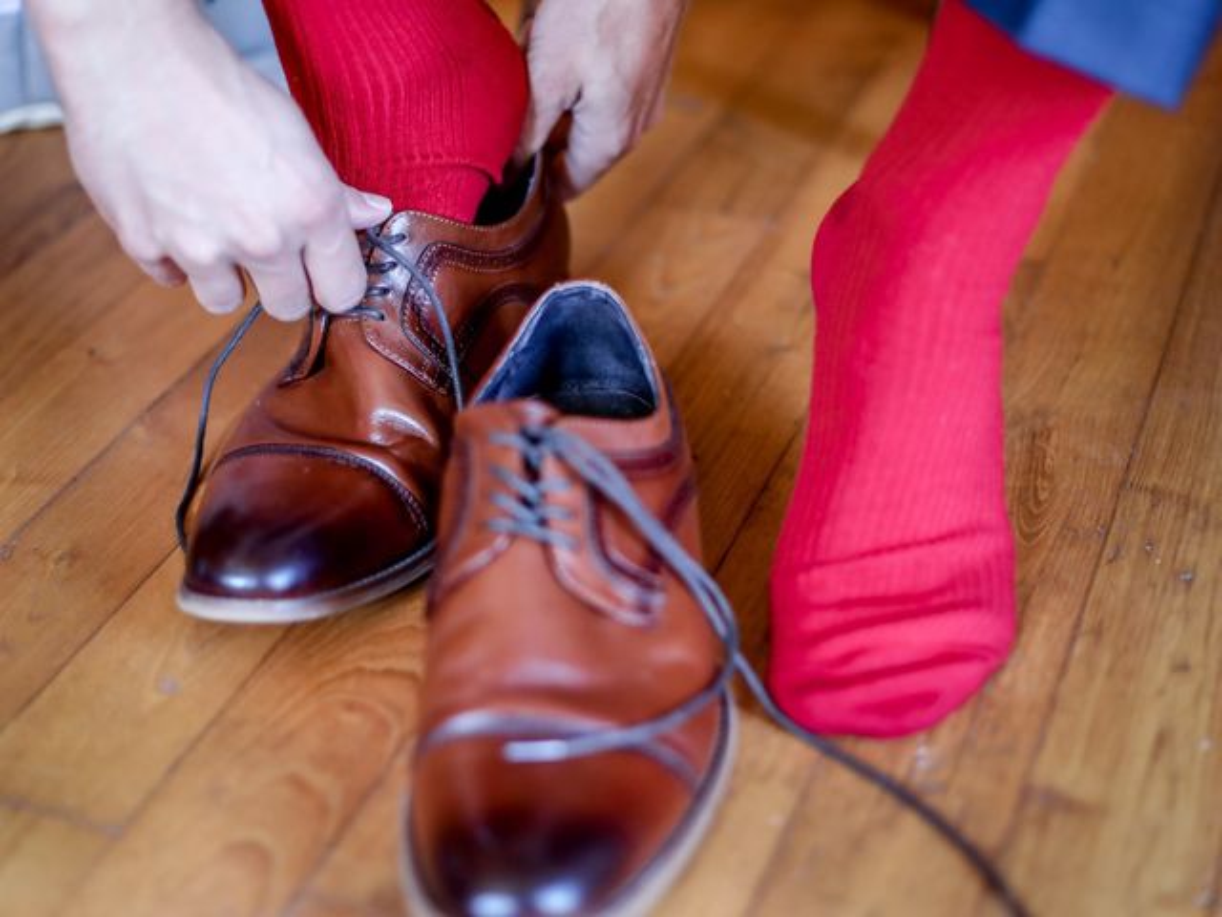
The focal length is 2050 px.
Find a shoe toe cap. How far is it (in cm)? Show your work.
Position in the image: (294, 530)
Edges: (189, 539), (419, 516)
Span in the image = √((419 - 189)² + (539 - 516)²) = 231 px
True span ≈ 9.1 cm
Distance from the camera = focal length × true span / span in the image = 2050 × 9.1 / 231 = 80.8 cm
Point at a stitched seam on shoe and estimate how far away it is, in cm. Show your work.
Position in the image: (342, 461)
Edges: (222, 455), (422, 507)
Span in the image = √((422 - 222)² + (507 - 455)²) = 207 px
True span ≈ 8.4 cm
Distance from the camera = focal length × true span / span in the image = 2050 × 8.4 / 207 = 83.2 cm
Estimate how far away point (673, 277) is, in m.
1.04
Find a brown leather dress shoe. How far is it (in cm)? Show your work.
Position in the image: (365, 421)
Edges: (224, 619), (541, 169)
Span in the image = √((541 - 224)² + (619 - 169)²) = 550 px
True span ≈ 22.7 cm
Distance from the camera = focal length × true span / span in the image = 2050 × 22.7 / 550 = 84.6 cm
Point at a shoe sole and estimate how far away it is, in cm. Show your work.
Position in the image: (308, 602)
Edges: (182, 610), (430, 572)
Span in the image = √((430 - 182)² + (610 - 572)²) = 251 px
True span ≈ 9.9 cm
Distance from the camera = focal length × true span / span in the image = 2050 × 9.9 / 251 = 80.9 cm
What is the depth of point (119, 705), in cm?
80.1
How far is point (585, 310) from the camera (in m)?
0.82
